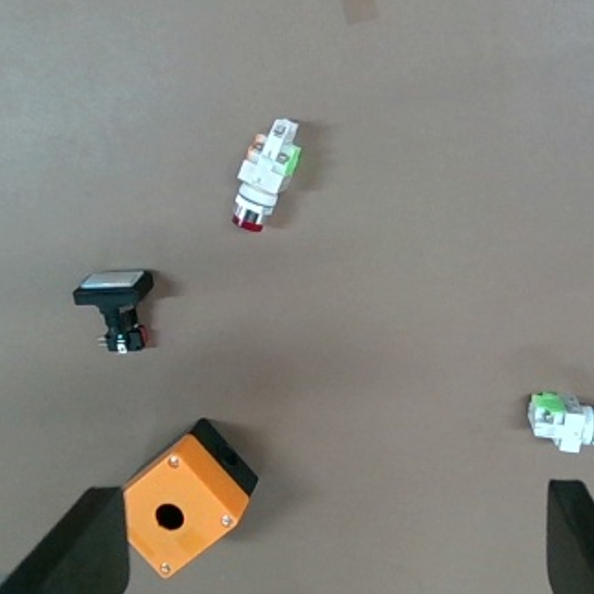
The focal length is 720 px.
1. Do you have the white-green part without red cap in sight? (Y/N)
Y
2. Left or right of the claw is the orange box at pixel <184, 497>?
left
